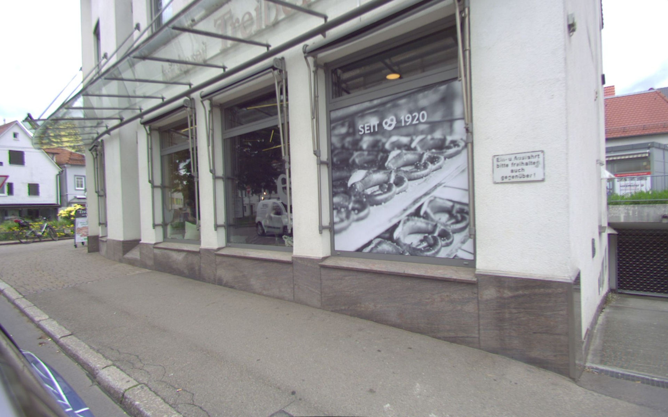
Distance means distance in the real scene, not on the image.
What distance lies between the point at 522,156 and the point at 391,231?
1493 mm

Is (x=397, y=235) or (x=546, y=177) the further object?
(x=397, y=235)

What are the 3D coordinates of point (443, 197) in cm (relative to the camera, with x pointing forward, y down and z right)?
(349, -10, 115)

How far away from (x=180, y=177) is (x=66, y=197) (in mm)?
36262

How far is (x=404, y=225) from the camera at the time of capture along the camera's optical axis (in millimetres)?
3742

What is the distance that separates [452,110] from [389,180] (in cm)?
95

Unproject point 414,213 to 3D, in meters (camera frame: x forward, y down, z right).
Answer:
(3.67, 0.07, 0.91)

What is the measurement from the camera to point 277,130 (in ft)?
14.8

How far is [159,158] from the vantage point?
746 cm

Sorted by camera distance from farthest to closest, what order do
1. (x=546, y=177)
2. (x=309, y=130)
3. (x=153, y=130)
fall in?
(x=153, y=130) > (x=309, y=130) > (x=546, y=177)

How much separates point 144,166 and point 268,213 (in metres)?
3.35

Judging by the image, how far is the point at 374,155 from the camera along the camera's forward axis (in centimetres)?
395

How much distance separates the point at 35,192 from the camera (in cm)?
3313

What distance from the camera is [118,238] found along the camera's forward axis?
338 inches

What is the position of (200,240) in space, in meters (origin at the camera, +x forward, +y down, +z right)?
(6.11, 0.56, -2.26)

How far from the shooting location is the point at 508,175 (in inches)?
116

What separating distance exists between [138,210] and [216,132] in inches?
131

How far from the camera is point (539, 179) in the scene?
2794 mm

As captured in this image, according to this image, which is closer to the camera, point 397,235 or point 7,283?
point 397,235

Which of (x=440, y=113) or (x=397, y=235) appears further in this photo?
(x=397, y=235)

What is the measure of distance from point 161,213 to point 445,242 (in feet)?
20.5

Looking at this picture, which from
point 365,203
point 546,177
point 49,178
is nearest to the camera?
point 546,177

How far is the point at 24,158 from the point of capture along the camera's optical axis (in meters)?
32.6
